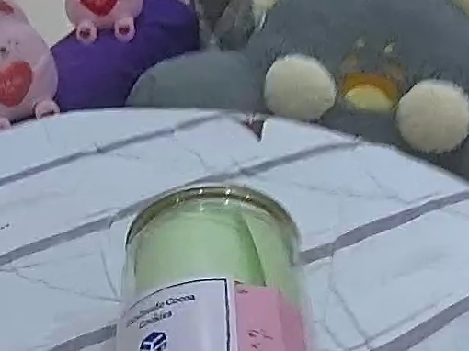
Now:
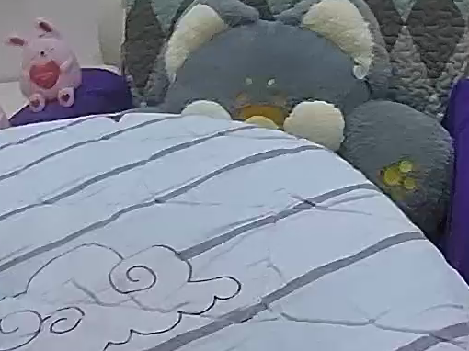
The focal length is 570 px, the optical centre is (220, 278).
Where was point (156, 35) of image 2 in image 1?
out of view
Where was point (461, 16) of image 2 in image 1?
out of view
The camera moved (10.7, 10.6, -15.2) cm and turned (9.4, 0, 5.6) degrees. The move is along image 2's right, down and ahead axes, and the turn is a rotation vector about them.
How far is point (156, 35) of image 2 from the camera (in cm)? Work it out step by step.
In image 1: out of view, so can't triangulate
Depth ≈ 99.4 cm
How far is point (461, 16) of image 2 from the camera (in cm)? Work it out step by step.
In image 1: out of view, so can't triangulate
Depth ≈ 81.6 cm
